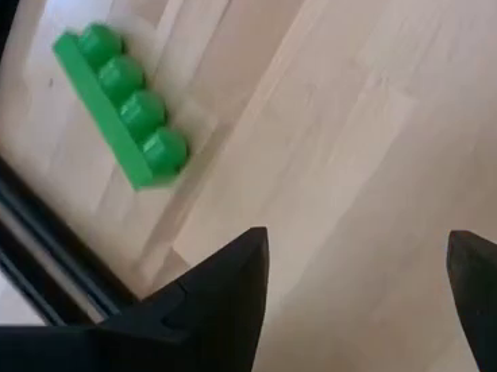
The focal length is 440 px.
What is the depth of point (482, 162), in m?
0.238
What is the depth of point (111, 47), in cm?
31.4
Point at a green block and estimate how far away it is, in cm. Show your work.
Location: (104, 73)
Edges: (81, 34), (169, 181)
Size in the image = √((169 - 81)² + (181 - 34)²) = 171 px
Actual size ≈ 12.1 cm
Distance = focal length × actual size / size in the image = 440 × 12.1 / 171 = 31.1 cm
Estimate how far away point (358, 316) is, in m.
0.276
